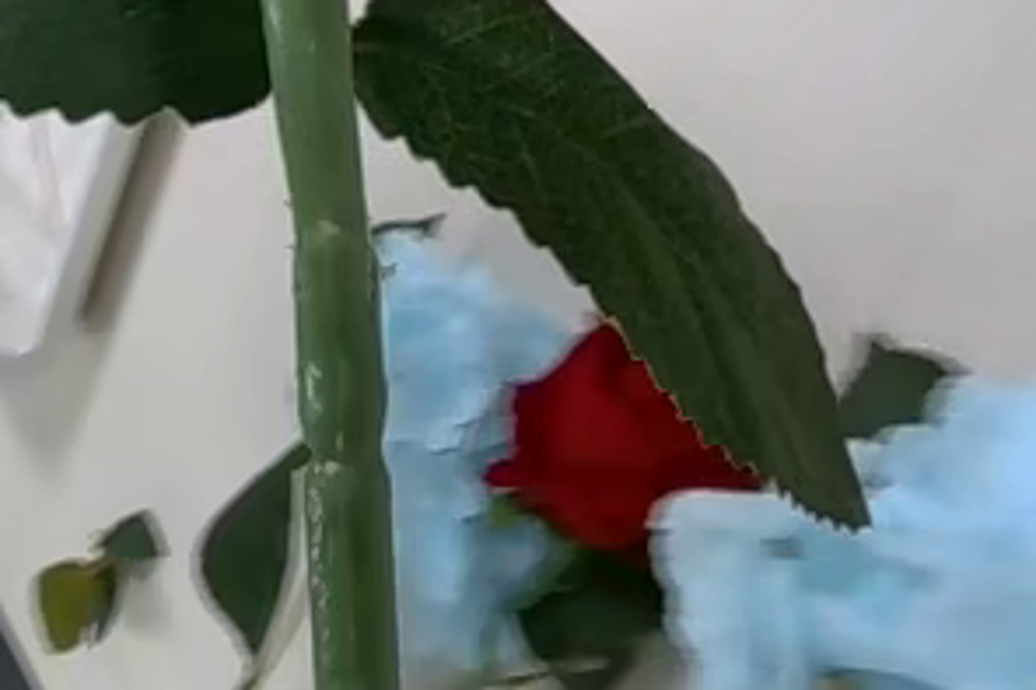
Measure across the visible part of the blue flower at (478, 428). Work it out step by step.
Actual size ≈ 14.8 cm
Endpoints: (473, 265), (486, 667)
Size in pixels = √((486 - 473)² + (667 - 265)²) = 402 px
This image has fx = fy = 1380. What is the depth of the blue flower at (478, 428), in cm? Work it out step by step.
Depth = focal length × actual size / size in pixels = 1380 × 14.8 / 402 = 50.8 cm
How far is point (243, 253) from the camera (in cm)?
72.1
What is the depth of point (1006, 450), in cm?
30.2
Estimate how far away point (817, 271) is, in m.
0.43
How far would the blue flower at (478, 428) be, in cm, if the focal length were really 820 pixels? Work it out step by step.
Depth = focal length × actual size / size in pixels = 820 × 14.8 / 402 = 30.2 cm
